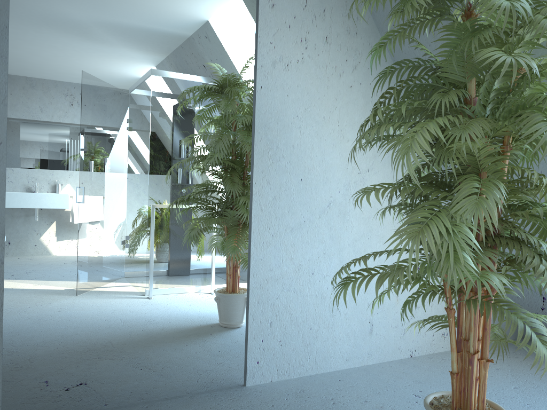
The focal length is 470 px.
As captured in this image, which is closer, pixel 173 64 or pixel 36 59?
pixel 36 59

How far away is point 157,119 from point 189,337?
3.46 ft

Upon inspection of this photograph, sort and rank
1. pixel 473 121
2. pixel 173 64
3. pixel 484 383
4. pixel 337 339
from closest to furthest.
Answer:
pixel 473 121
pixel 484 383
pixel 173 64
pixel 337 339

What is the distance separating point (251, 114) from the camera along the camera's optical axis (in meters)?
2.41

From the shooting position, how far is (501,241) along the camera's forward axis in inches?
60.9

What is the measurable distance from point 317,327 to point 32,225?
5.02 ft

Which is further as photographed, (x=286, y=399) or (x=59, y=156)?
(x=286, y=399)

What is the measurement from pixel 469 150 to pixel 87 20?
164cm

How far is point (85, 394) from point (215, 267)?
31.4 inches

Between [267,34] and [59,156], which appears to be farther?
[267,34]

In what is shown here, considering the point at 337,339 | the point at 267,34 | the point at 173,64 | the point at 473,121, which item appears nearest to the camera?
the point at 473,121

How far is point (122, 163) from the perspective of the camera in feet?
6.97

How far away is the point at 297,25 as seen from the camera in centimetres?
250

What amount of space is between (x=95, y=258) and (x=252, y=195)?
31.7 inches

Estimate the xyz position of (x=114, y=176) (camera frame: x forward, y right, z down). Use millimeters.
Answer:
(2110, -710, -125)

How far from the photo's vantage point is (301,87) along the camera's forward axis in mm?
2528

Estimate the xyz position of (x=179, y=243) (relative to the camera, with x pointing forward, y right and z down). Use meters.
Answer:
(2.26, -0.45, 0.18)

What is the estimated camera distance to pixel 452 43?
5.13 ft

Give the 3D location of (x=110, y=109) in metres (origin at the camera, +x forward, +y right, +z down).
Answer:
(2.09, -0.72, -0.42)

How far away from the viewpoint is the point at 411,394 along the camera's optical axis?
2.41 meters

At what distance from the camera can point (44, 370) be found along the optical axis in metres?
2.01

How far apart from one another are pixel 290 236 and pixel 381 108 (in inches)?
43.6

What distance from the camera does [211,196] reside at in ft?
7.65
